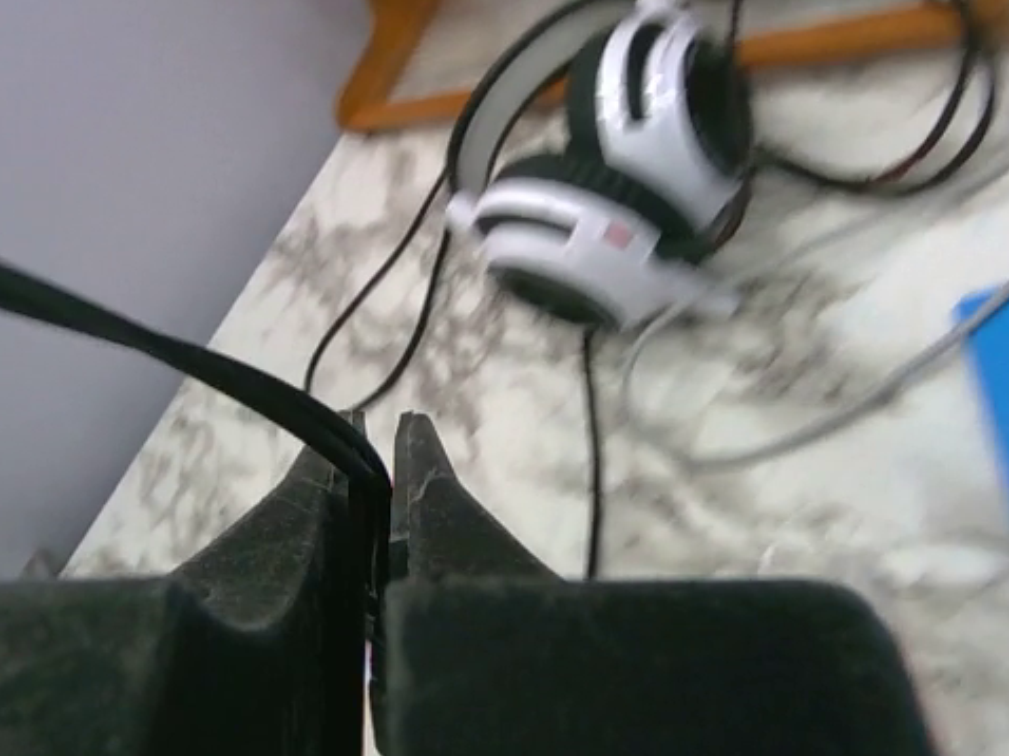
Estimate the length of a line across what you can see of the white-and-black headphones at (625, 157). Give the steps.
True size ≈ 13.5 cm
Edges: (491, 273), (734, 64)
Size in pixels = √((734 − 491)² + (273 − 64)²) = 321 px
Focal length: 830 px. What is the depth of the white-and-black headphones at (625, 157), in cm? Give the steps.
Depth = focal length × true size / size in pixels = 830 × 13.5 / 321 = 34.9 cm
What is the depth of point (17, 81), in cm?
64.9
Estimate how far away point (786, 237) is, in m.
0.364
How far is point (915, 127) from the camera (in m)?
0.346
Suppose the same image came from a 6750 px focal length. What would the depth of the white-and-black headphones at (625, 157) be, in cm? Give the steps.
Depth = focal length × true size / size in pixels = 6750 × 13.5 / 321 = 283.9 cm
